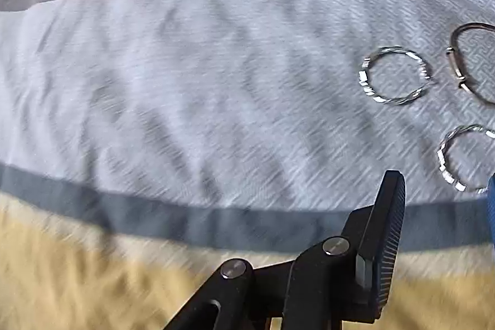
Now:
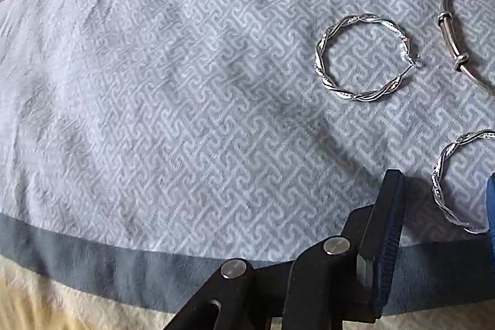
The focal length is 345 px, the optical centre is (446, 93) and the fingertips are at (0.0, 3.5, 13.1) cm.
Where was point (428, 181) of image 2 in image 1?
[437, 159]
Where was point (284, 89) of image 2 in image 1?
[337, 93]
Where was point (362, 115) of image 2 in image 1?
[392, 113]
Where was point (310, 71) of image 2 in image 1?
[356, 83]
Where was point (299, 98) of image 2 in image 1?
[348, 100]
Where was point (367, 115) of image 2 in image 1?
[396, 113]
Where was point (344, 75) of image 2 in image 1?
[381, 86]
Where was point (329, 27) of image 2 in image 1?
[369, 54]
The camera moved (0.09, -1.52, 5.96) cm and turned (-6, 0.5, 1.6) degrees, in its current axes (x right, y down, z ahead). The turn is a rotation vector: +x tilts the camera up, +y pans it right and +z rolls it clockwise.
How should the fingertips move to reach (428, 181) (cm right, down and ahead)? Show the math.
Match in image 1: (437, 159)
Lens distortion: small
Without the rotation = (437, 159) rotated by (6, -0.5, -1.6) degrees = (435, 122)
Disparity in y = 122 - 181 = -59 px
Pixels from centre = 122 - 93 = 29 px
Depth = (focal length × move down - pixels from centre × move ahead) / disparity = (345 × (-1.52) - 29 × 5.96) / (-59) = (-524.4 - 172.84) / (-59) = -697.24 / (-59) = 11.8 cm
Right of the camera = (x - centre x) × depth / focal length = (428 - 446) × 11.8 / 345 = -0.6 cm
Down from the camera = (y - centre y) × depth / focal length = (181 - 93) × 11.8 / 345 = 3.0 cm
From the fingertips = (right, down, depth) - fingertips = (-0.6, 3.0, 11.8) - (0.0, 3.5, 13.1) = (-0.6, -0.5, -1.3) cm
If I closed now, would that point be between the fingertips? yes
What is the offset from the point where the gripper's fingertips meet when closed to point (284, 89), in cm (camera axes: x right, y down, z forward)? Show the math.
Match in image 1: (337, 93)
Lens distortion: too large to triangulate
Estimated depth ≈ 12.1 cm
Right of the camera ≈ -6.2 cm
Down from the camera ≈ -0.1 cm
From the fingertips = (right, down, depth) - fingertips = (-6.2, -0.1, 12.1) - (0.0, 3.5, 13.1) = (-6.2, -3.6, -1.0) cm
If I closed now, would that point be between the fingertips? no
